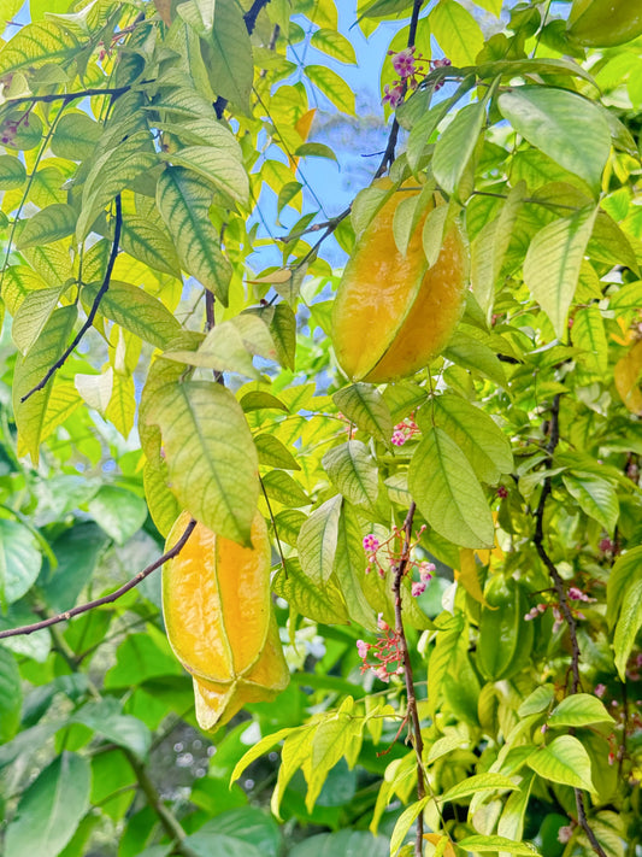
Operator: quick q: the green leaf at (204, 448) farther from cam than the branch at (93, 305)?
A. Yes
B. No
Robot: B
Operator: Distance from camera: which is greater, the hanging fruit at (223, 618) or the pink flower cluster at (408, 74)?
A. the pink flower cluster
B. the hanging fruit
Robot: A
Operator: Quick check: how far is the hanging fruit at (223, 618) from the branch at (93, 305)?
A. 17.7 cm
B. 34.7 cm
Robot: A
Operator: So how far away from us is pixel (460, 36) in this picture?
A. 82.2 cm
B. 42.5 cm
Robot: A
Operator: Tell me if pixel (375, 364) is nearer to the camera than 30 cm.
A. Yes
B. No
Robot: B
